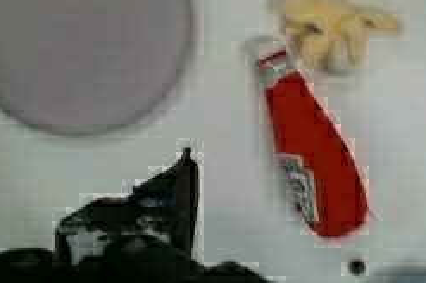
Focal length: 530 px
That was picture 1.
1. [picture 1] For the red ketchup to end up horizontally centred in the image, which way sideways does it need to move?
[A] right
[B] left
B
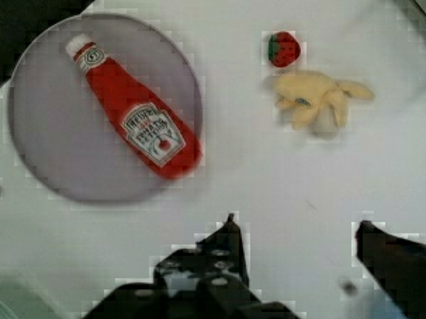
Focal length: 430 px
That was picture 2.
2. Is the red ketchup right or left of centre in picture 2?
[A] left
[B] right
A
